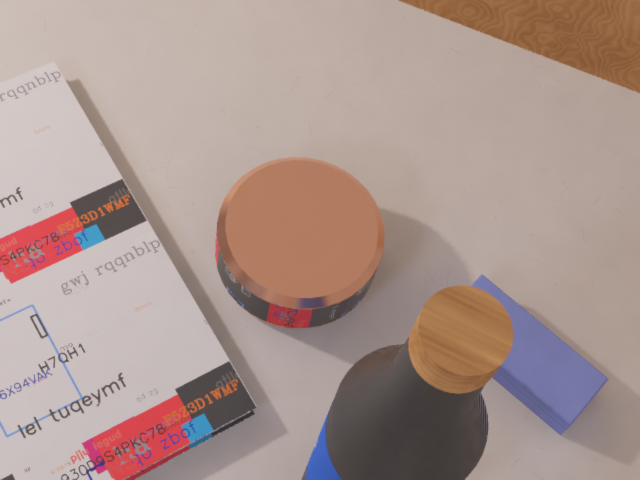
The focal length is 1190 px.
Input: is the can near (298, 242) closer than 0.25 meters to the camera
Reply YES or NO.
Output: NO
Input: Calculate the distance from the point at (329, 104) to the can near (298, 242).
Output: 0.111 meters
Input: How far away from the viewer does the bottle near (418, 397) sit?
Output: 0.391 meters
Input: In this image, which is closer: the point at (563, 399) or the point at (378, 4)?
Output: the point at (563, 399)
